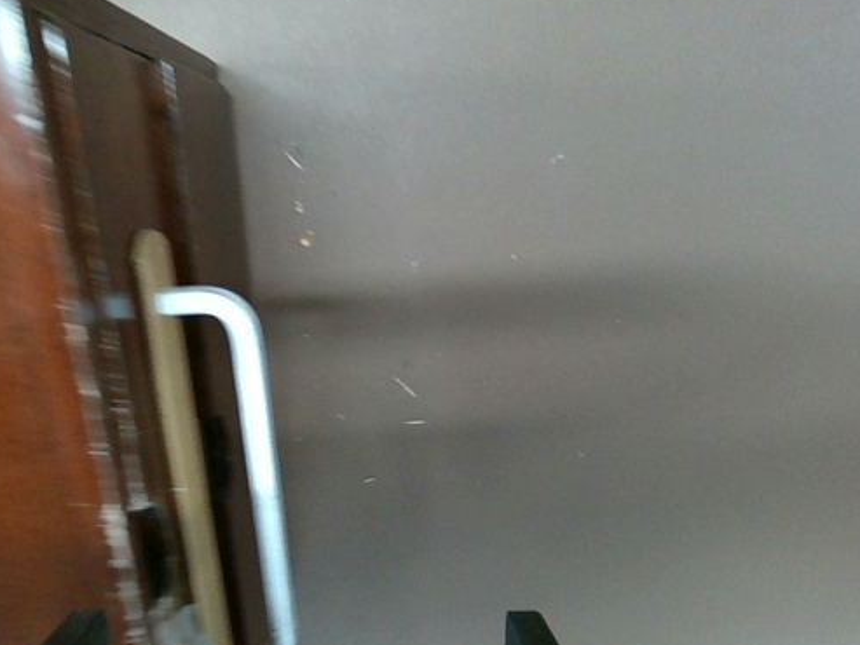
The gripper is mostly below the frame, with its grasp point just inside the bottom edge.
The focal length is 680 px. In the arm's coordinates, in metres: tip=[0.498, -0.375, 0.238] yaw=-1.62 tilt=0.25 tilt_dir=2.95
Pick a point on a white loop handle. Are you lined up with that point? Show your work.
White loop handle: at (260, 487)
Going straight down, the gripper lands at: (345, 341)
Offset right in the image ≈ -0.025 m
Offset up in the image ≈ -0.006 m
Image right, in the arm's axes = (cos(yaw), sin(yaw)) = (cos(-1.62), sin(-1.62)) = (-0.049, -0.999)
Image up, in the arm's axes = (-sin(yaw), cos(yaw)) = (0.999, -0.049)
Move = offset right × image right + offset up × image up = -0.025 × (-0.049, -0.999) + (-0.006) × (0.999, -0.049) = (-0.005, 0.025) m
Goal = tip + move = (0.498, -0.375) + (-0.005, 0.025) = (0.493, -0.350) m
Distance to move = √((-0.005)² + 0.025²) = 0.025 m
Lined up (within 0.02 m)? 0.025 ≥ 0.02, so no
